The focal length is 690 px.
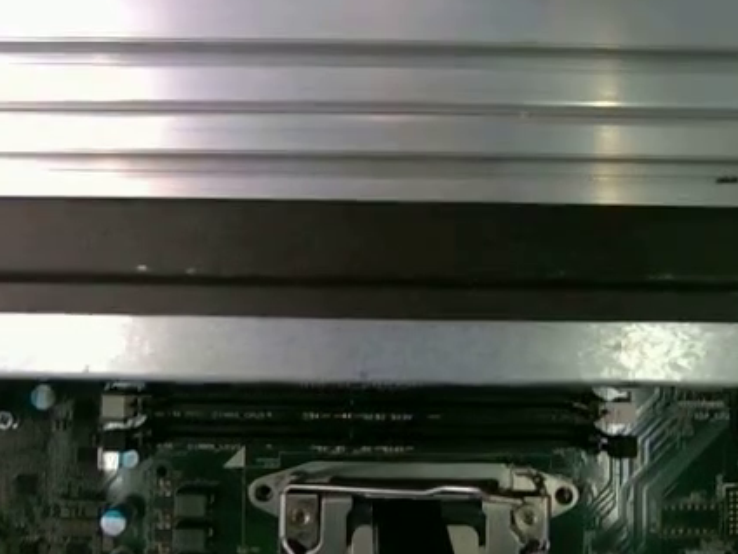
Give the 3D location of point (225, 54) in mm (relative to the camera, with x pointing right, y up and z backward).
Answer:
(-52, 80, -247)

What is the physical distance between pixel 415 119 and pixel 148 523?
0.534 ft

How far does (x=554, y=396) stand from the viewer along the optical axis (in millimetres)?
217

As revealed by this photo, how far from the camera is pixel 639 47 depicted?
24.7cm

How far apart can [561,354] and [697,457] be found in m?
0.179

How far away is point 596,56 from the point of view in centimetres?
24.8

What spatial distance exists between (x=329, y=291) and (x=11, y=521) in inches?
7.78

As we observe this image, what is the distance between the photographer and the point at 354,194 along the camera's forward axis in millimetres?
251

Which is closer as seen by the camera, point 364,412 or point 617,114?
point 364,412

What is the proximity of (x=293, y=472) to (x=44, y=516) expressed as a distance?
80 millimetres

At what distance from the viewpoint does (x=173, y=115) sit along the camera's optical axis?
0.816ft

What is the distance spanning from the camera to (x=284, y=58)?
0.810 ft

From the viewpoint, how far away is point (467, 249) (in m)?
0.069

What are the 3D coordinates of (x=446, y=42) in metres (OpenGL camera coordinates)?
(0.028, 0.084, -0.246)

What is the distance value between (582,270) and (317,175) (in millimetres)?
189

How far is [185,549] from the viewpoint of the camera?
0.212 meters

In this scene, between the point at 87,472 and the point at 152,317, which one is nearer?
the point at 152,317

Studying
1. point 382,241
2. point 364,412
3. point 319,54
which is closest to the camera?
point 382,241

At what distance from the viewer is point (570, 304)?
70 mm

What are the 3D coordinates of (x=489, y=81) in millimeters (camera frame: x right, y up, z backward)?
(44, 71, -249)

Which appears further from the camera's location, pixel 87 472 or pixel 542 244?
pixel 87 472

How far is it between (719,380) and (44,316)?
0.069 m

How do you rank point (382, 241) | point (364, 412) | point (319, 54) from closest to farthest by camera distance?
point (382, 241) < point (364, 412) < point (319, 54)
